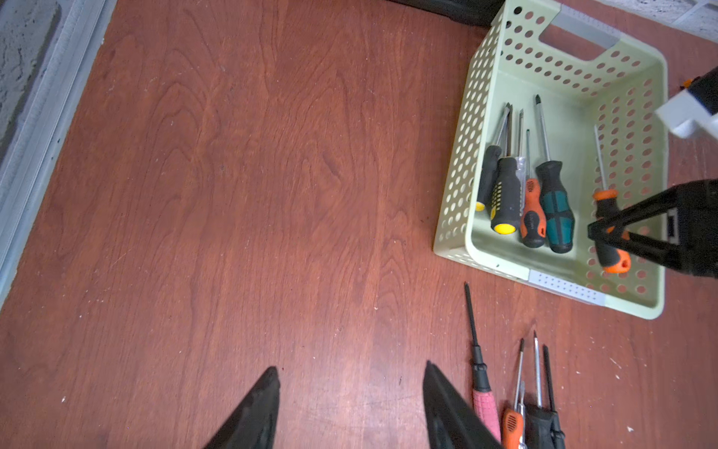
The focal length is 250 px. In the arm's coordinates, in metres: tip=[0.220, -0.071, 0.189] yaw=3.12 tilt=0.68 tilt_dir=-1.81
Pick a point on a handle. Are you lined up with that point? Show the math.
Handle: at (612, 254)
Where the gripper would land if lowered straight down: (326, 312)
Gap right in the image ≈ 0.284 m
Gap up in the image ≈ 0.056 m
Image right, in the arm's axes = (cos(yaw), sin(yaw)) = (cos(3.12), sin(3.12)) = (-1.000, 0.022)
Image up, in the arm's axes = (-sin(yaw), cos(yaw)) = (-0.022, -1.000)
Move = gap right × image right + gap up × image up = 0.284 × (-1.000, 0.022) + 0.056 × (-0.022, -1.000) = (-0.285, -0.050) m
New position = tip + move = (0.220, -0.071) + (-0.285, -0.050) = (-0.065, -0.121) m
Length of the move = √((-0.285)² + (-0.050)²) = 0.289 m
Lined up (within 0.02 m)? 0.289 ≥ 0.02, so no
